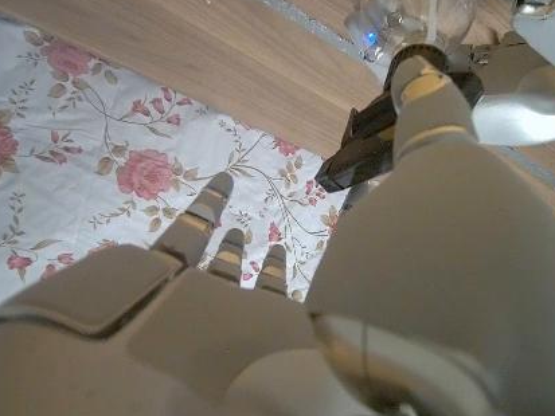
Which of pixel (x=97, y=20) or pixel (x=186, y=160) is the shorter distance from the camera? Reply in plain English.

Closer: pixel (x=97, y=20)

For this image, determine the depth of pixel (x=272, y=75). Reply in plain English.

Estimated at 43.9 centimeters.

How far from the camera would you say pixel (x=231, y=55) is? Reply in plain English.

Its depth is about 42.3 centimeters.

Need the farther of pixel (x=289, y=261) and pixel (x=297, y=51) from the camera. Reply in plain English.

That's pixel (x=289, y=261).

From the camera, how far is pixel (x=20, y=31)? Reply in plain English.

Close to 47.6 centimeters.

